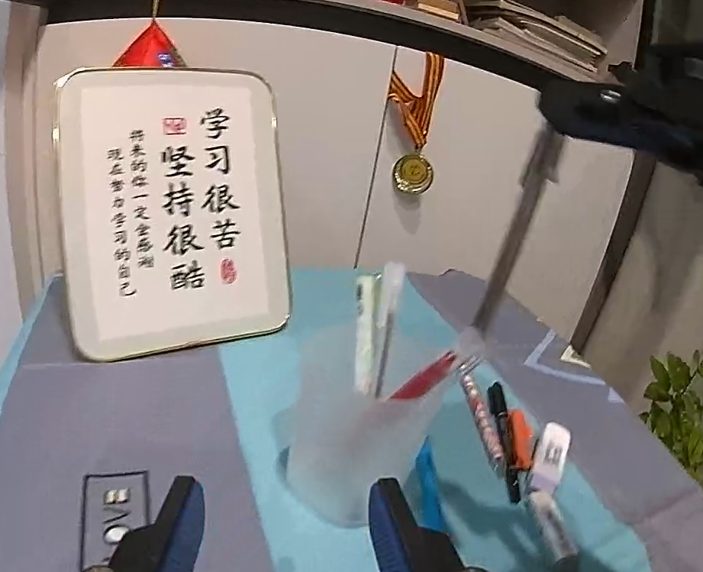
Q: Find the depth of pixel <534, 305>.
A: Approximately 91.1 centimeters.
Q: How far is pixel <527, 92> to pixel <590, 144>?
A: 17.3 centimeters or so.
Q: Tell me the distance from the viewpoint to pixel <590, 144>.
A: 77.9 centimeters, roughly.
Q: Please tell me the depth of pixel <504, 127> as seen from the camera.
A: 73.2 centimeters or so.
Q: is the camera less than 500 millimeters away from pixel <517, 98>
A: Nope.
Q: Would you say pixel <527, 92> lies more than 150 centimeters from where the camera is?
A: Nope.
